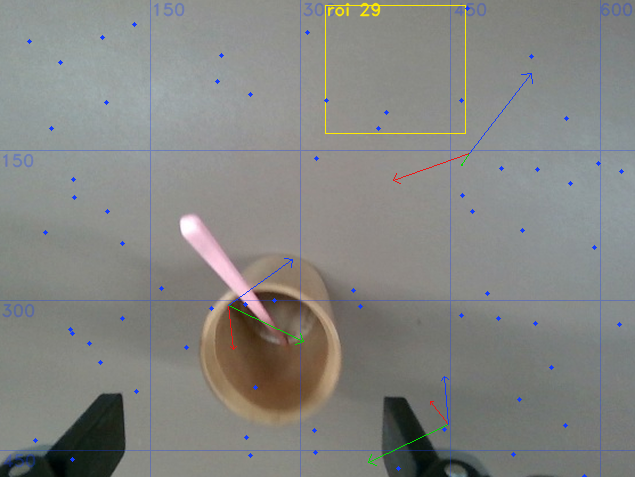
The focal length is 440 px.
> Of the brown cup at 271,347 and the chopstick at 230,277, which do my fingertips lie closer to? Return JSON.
{"result": "chopstick"}
